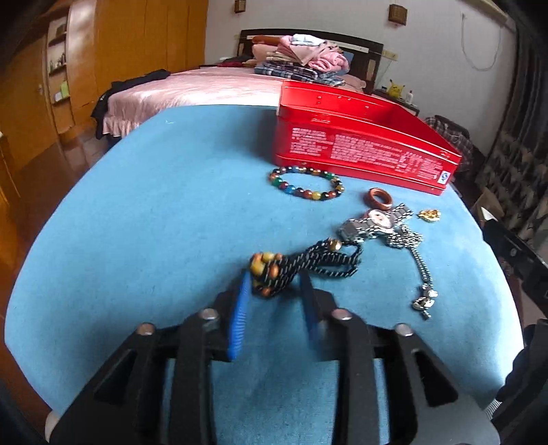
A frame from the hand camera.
Query: Compare the depth of the open red tin box at (360, 150) and the blue-covered table at (154, 205). Which is farther?
Result: open red tin box
Query: Do you think the point at (355, 128) or the point at (367, 285) is closer to the camera?
Result: point at (367, 285)
Query: Is the silver watch at (373, 223) nearer the camera than the point at (110, 258) is?
Result: No.
Query: Compute the depth of the gold pendant at (429, 215) in camera coordinates. Report lengths in millimeters. Just the number.
Result: 186
